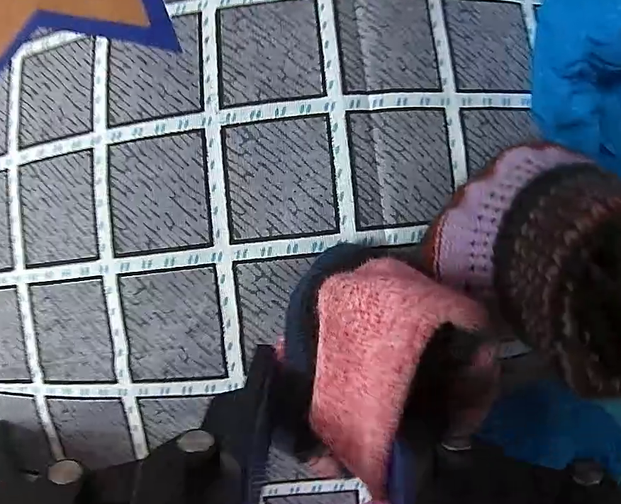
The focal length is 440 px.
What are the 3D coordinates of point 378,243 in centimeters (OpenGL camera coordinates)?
(1.7, 0.2, -11.1)

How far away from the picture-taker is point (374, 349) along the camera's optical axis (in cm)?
8.6

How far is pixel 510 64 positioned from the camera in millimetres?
109

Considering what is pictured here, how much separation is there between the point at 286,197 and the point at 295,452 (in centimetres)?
6.6

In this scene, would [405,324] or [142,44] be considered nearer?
[405,324]

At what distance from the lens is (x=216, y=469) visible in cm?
7.2

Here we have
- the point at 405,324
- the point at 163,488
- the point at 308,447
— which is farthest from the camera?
the point at 308,447

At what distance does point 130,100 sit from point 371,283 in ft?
0.263

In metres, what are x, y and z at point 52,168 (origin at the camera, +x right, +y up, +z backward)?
(-0.074, 0.024, -0.108)

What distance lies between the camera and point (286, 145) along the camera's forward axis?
0.109m

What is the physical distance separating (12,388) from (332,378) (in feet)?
0.340

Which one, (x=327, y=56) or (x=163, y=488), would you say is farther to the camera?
(x=327, y=56)

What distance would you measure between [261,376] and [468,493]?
0.178 feet

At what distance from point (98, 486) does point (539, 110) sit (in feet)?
0.471

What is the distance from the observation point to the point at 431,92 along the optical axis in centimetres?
10.9

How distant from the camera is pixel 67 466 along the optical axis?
6.6 cm

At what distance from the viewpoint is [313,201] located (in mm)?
110

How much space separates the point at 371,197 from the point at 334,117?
2.3 centimetres

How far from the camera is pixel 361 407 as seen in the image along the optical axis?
0.282 feet

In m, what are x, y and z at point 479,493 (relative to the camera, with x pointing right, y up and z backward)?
(0.028, -0.041, -0.062)

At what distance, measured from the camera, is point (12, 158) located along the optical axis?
4.21 inches

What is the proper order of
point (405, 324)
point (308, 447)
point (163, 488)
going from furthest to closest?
point (308, 447)
point (405, 324)
point (163, 488)
